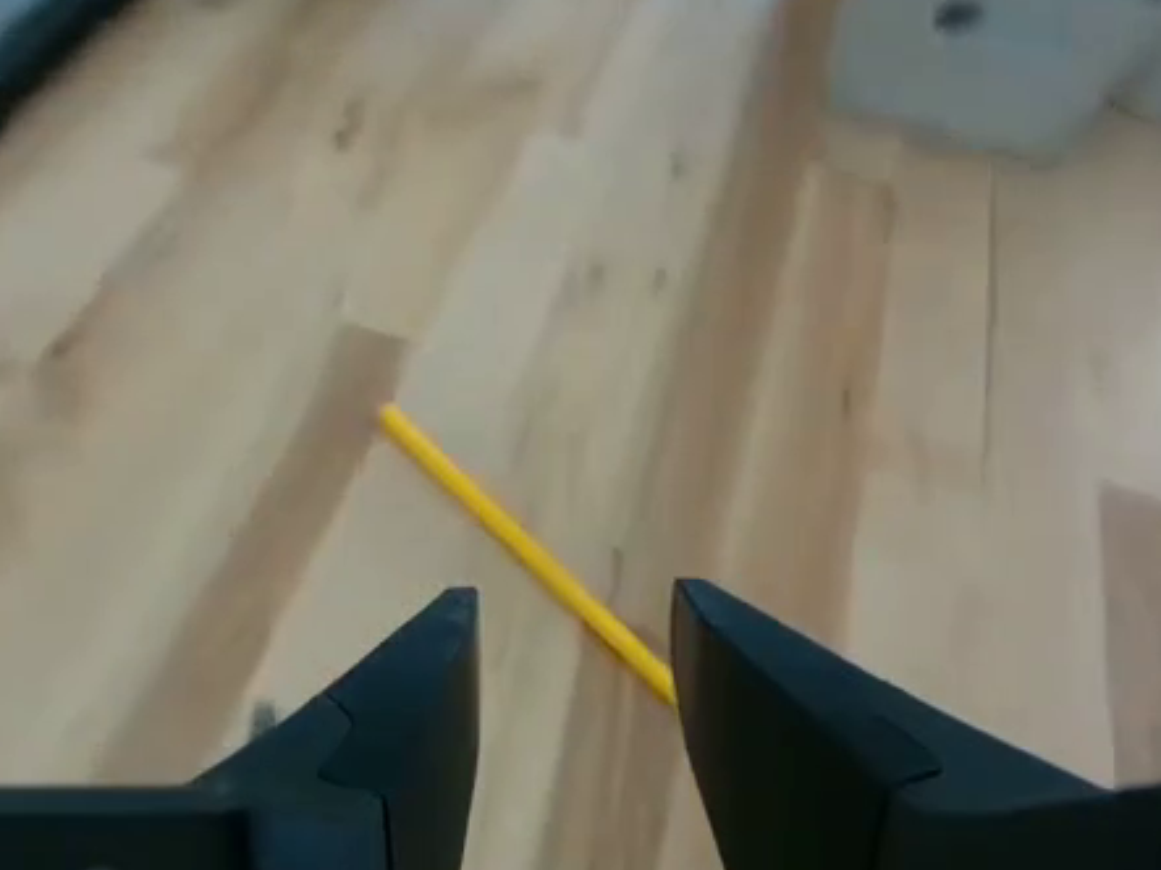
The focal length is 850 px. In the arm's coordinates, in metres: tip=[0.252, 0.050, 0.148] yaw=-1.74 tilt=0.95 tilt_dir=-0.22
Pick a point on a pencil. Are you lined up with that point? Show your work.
Pencil: at (525, 554)
Going straight down, the gripper lands at: (488, 858)
Offset right in the picture ~ 0.011 m
Offset up in the picture ~ 0.095 m
Picture right, in the arm's axes = (cos(yaw), sin(yaw)) = (cos(-1.74), sin(-1.74)) = (-0.168, -0.986)
Picture up, in the arm's axes = (-sin(yaw), cos(yaw)) = (0.986, -0.168)
Move = offset right * picture right + offset up * picture up = 0.011 * (-0.168, -0.986) + 0.095 * (0.986, -0.168) = (0.092, -0.027) m
New position = tip + move = (0.252, 0.050) + (0.092, -0.027) = (0.344, 0.023) m
Length of the move = sqrt(0.092**2 + (-0.027)**2) = 0.096 m
Lined up (within 0.02 m)? 0.096 >= 0.02, so no
